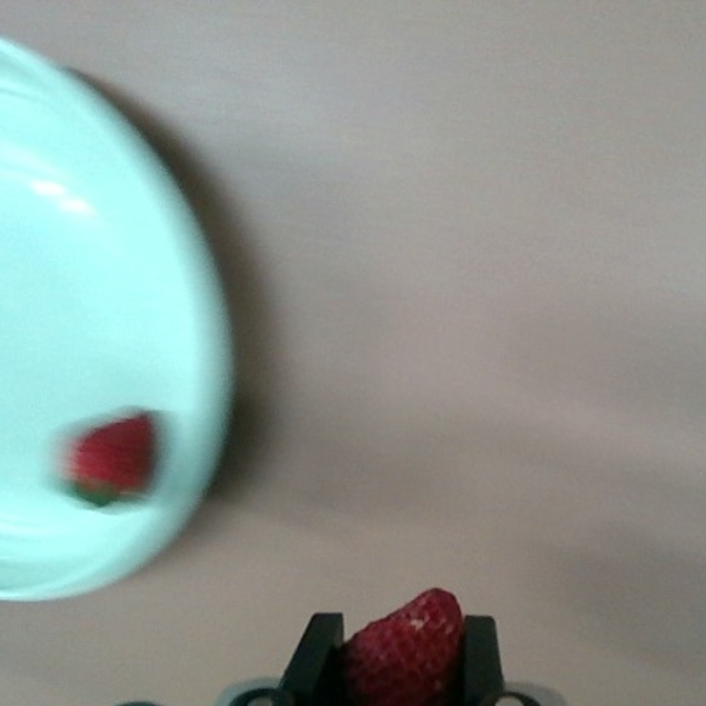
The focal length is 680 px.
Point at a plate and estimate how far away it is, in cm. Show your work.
Pixel: (53, 299)
Opposite edges: (56, 68), (56, 595)
Apparent span = 595 - 68 = 527 px
Actual span ≈ 18.2 cm
Depth = focal length * actual span / apparent span = 680 * 18.2 / 527 = 23.5 cm
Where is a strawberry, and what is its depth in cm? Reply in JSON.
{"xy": [400, 665], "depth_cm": 13.6}
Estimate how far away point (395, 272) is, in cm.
23.1
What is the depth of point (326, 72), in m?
0.218
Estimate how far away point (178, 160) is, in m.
0.230
